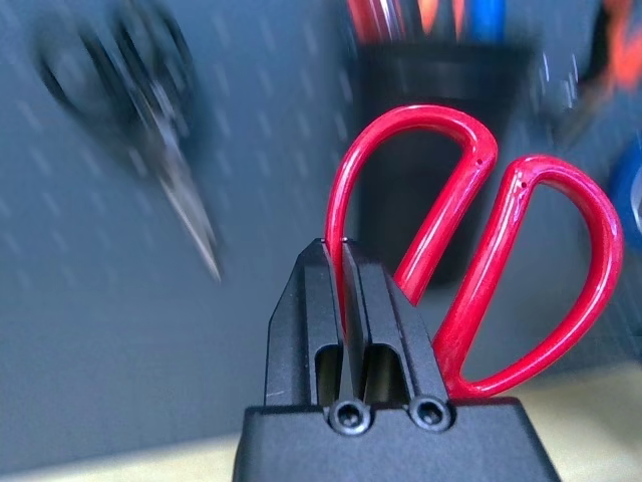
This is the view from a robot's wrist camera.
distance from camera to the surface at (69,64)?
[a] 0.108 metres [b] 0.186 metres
[b] 0.186 metres
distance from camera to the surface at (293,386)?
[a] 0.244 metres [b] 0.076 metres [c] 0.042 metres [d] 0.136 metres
[b] 0.076 metres
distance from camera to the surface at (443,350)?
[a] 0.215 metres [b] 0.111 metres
[b] 0.111 metres
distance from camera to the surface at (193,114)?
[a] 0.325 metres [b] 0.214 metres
[b] 0.214 metres
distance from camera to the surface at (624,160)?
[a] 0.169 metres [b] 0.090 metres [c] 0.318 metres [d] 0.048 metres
[c] 0.318 metres
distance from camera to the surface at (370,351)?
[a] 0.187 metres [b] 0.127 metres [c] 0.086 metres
[c] 0.086 metres
